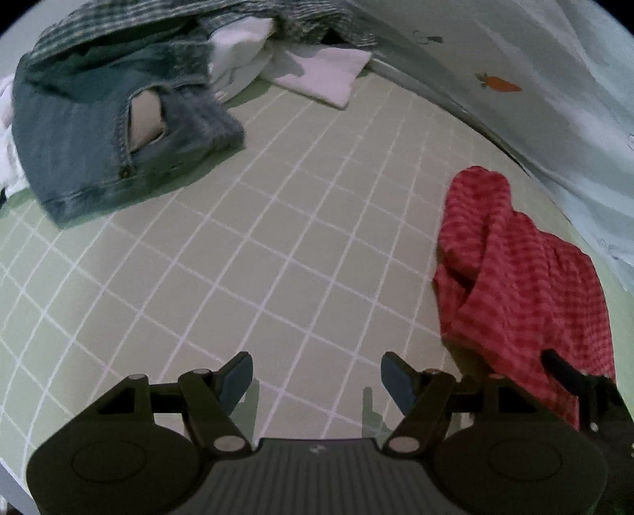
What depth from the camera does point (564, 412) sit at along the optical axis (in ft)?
0.742

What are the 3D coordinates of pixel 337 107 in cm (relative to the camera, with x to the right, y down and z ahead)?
(0.3, -23.0, 32.1)

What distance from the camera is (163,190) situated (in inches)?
8.47

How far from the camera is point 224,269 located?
0.208 meters

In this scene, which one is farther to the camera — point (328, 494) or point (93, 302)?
point (93, 302)

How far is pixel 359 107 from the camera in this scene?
0.332 m

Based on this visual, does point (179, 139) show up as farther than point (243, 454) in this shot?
Yes

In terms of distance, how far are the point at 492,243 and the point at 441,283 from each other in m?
0.069

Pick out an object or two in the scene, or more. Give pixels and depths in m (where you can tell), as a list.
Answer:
- checked shirt (131, 23)
- red checked cloth (519, 277): 0.261 m
- green gridded sheet (277, 246): 0.227 m

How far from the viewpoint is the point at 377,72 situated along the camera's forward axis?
39.1 cm

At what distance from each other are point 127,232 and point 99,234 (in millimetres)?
30

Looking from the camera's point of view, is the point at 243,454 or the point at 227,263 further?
the point at 227,263

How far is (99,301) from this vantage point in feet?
0.559

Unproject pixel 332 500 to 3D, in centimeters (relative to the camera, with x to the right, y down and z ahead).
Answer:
(-0.1, 3.9, 4.4)

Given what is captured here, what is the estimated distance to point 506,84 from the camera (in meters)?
0.338

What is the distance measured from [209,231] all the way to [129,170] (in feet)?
0.280

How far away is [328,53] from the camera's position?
1.078ft

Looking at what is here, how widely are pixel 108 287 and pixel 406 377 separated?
0.708 ft
